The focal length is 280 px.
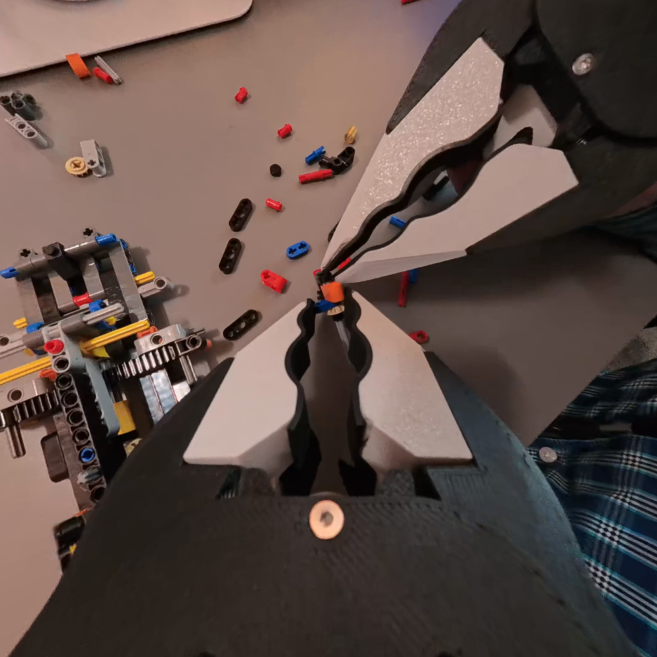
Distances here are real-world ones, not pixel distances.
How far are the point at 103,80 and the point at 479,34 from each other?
23.7cm

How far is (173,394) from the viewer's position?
0.141 m

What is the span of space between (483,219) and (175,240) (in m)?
0.169

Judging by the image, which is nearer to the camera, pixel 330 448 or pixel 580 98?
pixel 580 98

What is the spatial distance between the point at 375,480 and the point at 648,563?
0.117 m

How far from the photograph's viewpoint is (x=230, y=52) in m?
0.212

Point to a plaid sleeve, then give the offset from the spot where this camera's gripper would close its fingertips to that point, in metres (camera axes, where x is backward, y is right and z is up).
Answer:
[604,480], offset (0.006, 0.146, -0.096)

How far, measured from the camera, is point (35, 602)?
123mm

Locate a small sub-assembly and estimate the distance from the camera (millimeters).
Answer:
(331, 297), 134 millimeters

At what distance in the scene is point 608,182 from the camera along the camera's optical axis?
0.095m

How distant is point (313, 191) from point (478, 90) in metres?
0.113

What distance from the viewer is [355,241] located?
12.8cm

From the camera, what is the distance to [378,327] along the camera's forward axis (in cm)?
10.8

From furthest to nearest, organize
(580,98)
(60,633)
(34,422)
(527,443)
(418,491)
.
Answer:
1. (527,443)
2. (34,422)
3. (580,98)
4. (418,491)
5. (60,633)

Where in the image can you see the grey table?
(178,142)

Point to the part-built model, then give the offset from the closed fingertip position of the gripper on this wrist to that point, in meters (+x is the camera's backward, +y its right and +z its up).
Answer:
(81, 352), offset (0.025, -0.114, -0.026)

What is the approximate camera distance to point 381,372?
0.284 ft

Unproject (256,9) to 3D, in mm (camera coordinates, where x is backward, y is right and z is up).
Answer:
(-225, -58, 260)

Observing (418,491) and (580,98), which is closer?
(418,491)

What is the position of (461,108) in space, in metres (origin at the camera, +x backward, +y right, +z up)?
(-0.104, 0.050, 0.083)

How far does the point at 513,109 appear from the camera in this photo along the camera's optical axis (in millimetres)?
108

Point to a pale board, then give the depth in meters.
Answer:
(106,28), 0.198 meters
